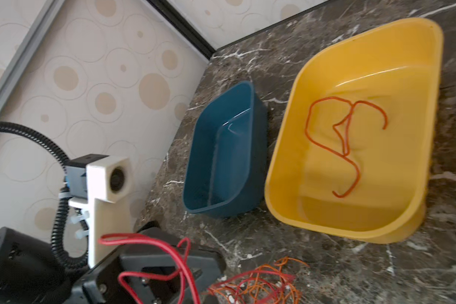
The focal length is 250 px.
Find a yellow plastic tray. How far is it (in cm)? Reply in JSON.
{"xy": [383, 68], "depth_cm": 33.6}
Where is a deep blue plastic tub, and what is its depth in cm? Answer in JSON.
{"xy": [224, 183], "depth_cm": 49.8}
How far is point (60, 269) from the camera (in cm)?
23.5
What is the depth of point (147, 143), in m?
0.798
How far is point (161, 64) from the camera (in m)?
0.795
